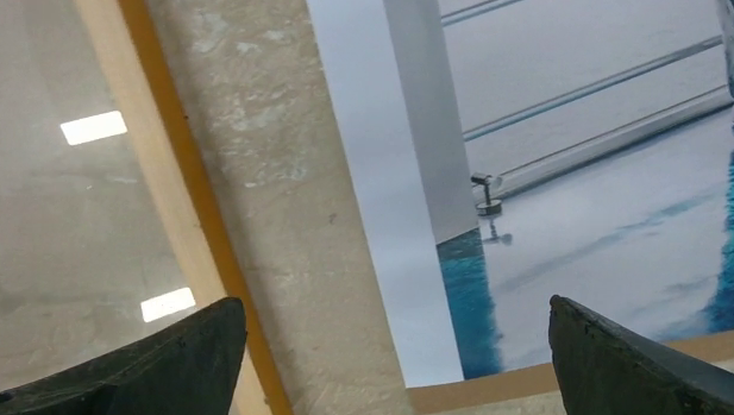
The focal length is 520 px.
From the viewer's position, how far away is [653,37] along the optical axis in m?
0.186

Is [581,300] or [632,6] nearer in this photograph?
[632,6]

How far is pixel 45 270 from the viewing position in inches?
9.32

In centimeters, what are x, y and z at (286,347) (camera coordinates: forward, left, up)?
(23.9, 3.7, -6.5)

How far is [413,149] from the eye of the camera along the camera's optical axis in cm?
20.5

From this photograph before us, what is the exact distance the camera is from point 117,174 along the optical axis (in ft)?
0.723

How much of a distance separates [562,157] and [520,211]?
27 mm

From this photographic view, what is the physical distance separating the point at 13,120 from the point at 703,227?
0.286 m

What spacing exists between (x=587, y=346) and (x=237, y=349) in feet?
0.293

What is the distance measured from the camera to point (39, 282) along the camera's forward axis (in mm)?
239

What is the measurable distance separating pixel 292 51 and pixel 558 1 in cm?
10.0

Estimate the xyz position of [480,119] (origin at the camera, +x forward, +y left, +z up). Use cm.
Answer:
(20.0, -4.4, 3.4)

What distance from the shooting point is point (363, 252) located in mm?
222

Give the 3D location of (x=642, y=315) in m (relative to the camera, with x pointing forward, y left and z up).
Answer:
(0.218, -0.122, -0.048)

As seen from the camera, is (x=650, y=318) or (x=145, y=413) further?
(x=650, y=318)

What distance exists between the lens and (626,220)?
0.676 feet

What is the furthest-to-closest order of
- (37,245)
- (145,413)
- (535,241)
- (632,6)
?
(37,245) > (535,241) > (632,6) > (145,413)

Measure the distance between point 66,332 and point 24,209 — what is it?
6.0cm

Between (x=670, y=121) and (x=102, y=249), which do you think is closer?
(x=670, y=121)

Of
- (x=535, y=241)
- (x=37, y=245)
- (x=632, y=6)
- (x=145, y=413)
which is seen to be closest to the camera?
(x=145, y=413)

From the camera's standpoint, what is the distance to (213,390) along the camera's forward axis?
122mm

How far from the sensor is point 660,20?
184 mm

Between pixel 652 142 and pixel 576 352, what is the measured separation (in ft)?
0.379
